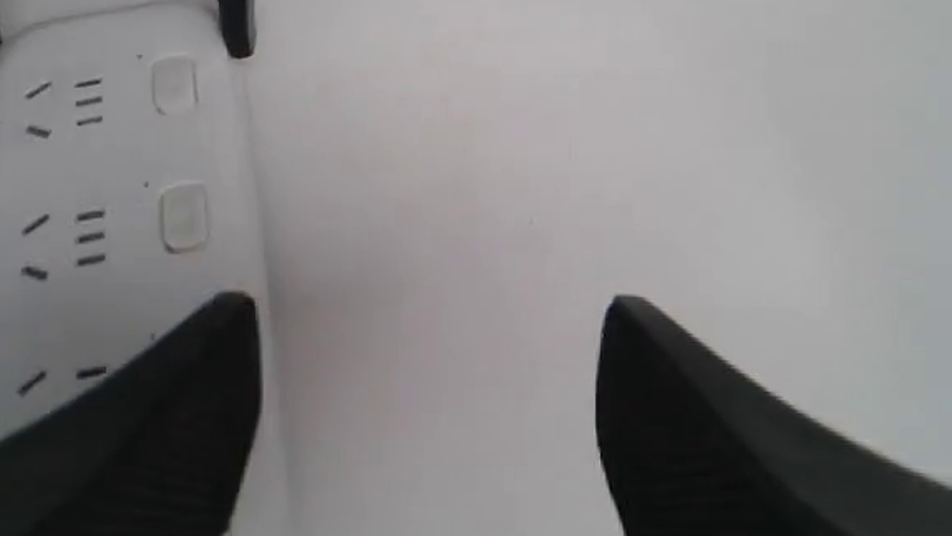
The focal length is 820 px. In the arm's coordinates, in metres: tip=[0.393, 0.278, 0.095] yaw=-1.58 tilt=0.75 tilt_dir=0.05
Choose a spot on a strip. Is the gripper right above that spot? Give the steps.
Strip: pixel (92, 216)
Spot straight below the gripper: (436, 443)
Gap right in the image ≈ -0.093 m
Gap up in the image ≈ 0.055 m
Image right, in the arm's axes = (cos(yaw), sin(yaw)) = (cos(-1.58), sin(-1.58)) = (-0.009, -1.000)
Image up, in the arm's axes = (-sin(yaw), cos(yaw)) = (1.000, -0.009)
Move = gap right × image right + gap up × image up = -0.093 × (-0.009, -1.000) + 0.055 × (1.000, -0.009) = (0.056, 0.093) m
New position = tip + move = (0.393, 0.278) + (0.056, 0.093) = (0.449, 0.371) m
Length of the move = √(0.056² + 0.093²) = 0.109 m
Lined up (within 0.02 m)? 0.109 ≥ 0.02, so no
